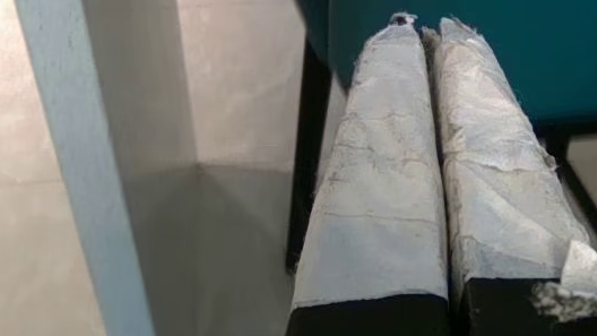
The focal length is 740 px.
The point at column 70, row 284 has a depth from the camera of 45.6 inches.
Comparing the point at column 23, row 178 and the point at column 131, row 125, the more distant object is the point at column 23, row 178.
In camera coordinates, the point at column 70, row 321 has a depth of 43.6 inches.
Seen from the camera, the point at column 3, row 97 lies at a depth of 60.5 inches.
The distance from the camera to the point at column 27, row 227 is 49.3 inches.
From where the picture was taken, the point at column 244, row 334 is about 42.4 inches away.
